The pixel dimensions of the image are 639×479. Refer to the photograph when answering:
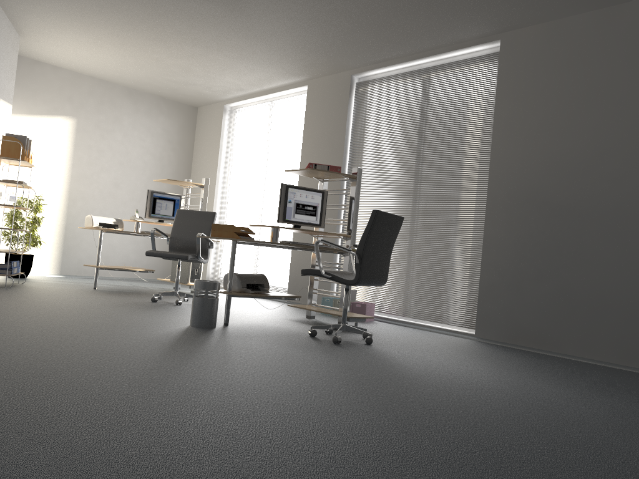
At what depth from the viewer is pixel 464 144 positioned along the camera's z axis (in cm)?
566

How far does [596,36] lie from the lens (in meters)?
4.73

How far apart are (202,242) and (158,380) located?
3741mm

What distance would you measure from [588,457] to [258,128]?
692 cm

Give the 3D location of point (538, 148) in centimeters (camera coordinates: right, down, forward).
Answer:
(199, -82, 502)

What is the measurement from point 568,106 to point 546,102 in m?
0.21

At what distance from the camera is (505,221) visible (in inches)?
204

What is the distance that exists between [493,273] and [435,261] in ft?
2.35

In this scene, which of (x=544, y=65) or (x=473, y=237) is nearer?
(x=544, y=65)

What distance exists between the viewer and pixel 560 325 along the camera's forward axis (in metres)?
4.73

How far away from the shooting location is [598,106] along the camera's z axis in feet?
15.3

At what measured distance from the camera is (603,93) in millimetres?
4648

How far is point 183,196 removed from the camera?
7.53m

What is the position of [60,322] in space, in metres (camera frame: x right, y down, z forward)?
(-1.86, 0.60, 3.96)

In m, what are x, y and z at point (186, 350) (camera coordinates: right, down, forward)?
(-0.82, 0.68, 3.39)

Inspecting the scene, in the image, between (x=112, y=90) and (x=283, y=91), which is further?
(x=112, y=90)

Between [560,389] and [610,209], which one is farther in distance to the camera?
[610,209]

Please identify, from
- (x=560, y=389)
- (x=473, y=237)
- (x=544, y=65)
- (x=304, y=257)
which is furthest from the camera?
(x=304, y=257)

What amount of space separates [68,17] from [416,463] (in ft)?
20.0

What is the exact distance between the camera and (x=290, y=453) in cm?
180

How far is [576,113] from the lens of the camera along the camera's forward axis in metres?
4.80

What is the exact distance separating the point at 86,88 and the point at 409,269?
5.54 meters

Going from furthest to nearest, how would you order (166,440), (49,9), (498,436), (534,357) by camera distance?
(49,9) → (534,357) → (498,436) → (166,440)
